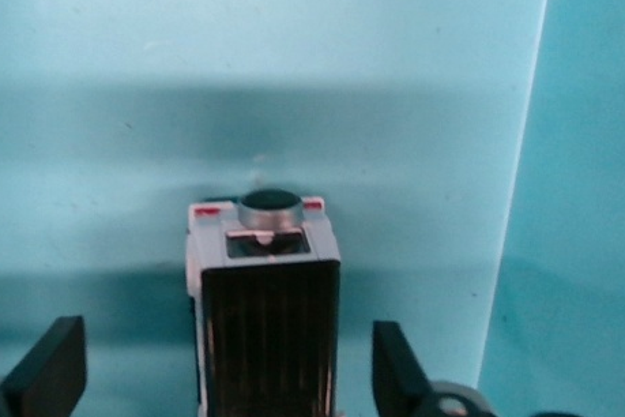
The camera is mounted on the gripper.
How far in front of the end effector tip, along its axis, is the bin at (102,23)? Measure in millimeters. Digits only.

34

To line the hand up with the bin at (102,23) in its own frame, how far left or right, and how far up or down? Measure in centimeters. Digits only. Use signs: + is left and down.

(+4.7, -9.9)

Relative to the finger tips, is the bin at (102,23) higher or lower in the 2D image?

higher

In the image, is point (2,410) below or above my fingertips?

below

